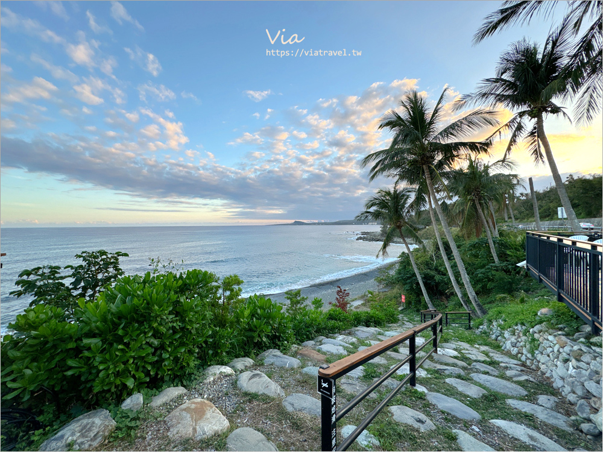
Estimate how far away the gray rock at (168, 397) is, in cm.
237.7
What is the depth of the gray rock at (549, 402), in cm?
320.3
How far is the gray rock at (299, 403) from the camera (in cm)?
252.5
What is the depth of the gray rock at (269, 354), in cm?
372.1
